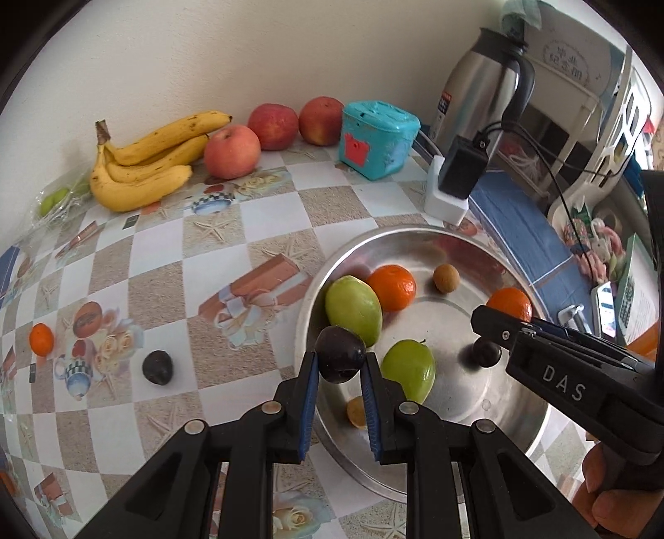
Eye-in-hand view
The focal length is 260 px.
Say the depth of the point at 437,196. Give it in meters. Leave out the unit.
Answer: 0.263
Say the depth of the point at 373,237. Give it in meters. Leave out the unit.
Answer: 0.209
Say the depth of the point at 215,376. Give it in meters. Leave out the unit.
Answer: 0.171
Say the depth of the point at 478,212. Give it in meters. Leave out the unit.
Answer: 0.304
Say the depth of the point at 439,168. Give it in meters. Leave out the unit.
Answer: 0.293
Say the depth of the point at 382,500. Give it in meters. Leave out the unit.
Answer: 0.137
